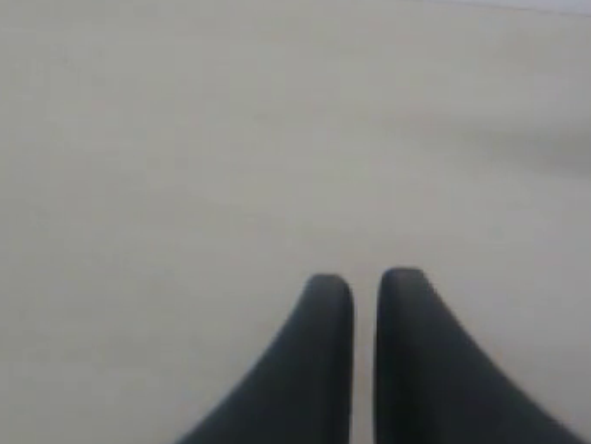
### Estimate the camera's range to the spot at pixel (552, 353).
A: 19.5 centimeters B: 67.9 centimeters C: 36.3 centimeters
C

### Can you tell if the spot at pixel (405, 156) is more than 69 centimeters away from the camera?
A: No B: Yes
A

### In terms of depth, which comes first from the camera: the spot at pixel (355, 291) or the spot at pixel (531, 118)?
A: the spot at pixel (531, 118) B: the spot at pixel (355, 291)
B

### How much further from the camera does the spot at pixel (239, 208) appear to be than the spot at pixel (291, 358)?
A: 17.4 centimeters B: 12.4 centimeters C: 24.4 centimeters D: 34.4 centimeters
D

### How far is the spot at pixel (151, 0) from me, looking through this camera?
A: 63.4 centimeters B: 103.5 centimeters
A

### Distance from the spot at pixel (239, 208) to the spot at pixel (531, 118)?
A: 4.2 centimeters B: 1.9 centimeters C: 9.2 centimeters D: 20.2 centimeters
D

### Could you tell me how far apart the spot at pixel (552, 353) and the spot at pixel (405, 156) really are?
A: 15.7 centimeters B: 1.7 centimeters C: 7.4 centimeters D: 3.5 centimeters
A

